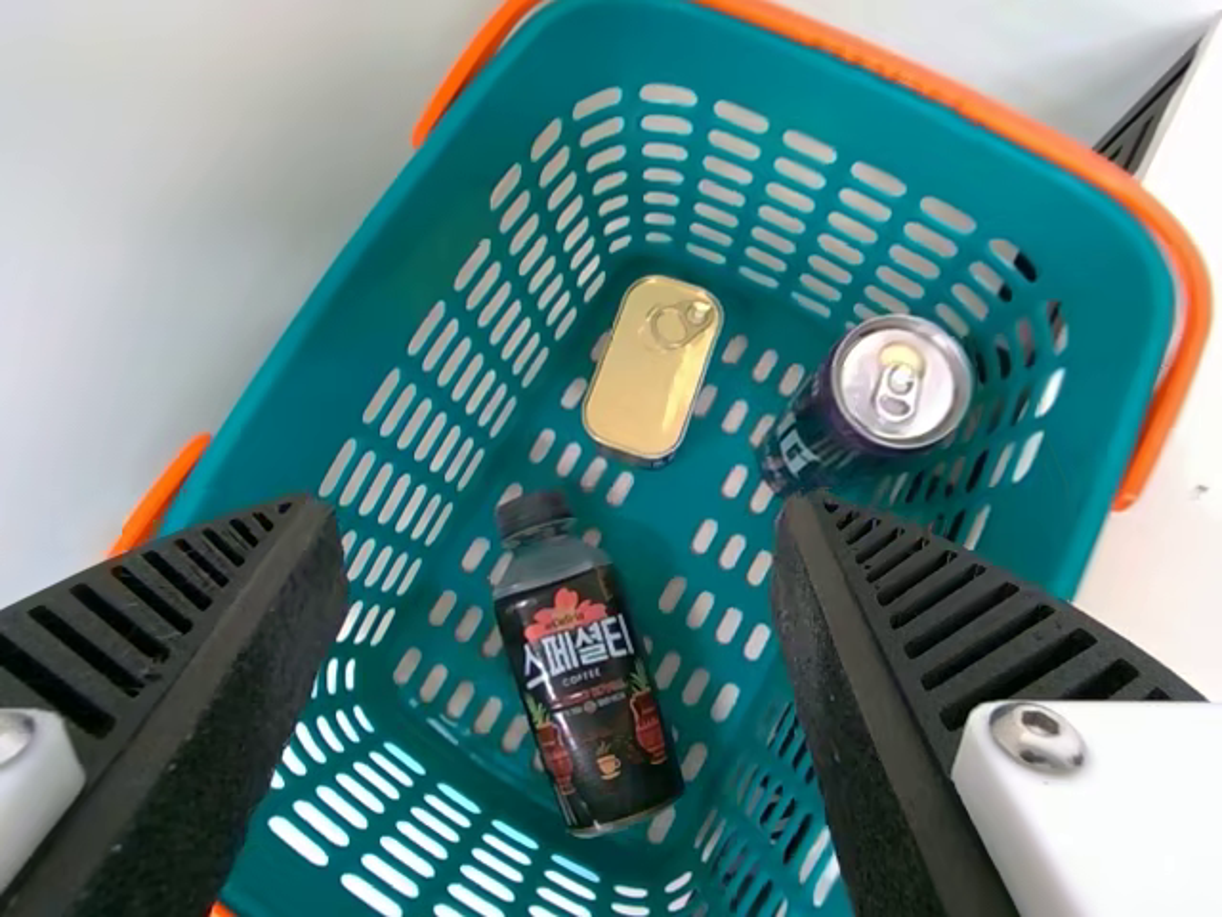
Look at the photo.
- Check whether the dark coffee bottle at pixel column 583, row 669 measures more than 4 in from side to side. Return a boolean.
- false
- gripper aperture needed for the gold tin at pixel column 650, row 369?
- I'd put it at 2.2 in.
- The dark coffee bottle at pixel column 583, row 669 or the dark can at pixel column 888, row 392, farther from camera?
- The dark coffee bottle, it's more distant.
- how big is the dark coffee bottle at pixel column 583, row 669 lengthwise
- Around 6.3 in long.
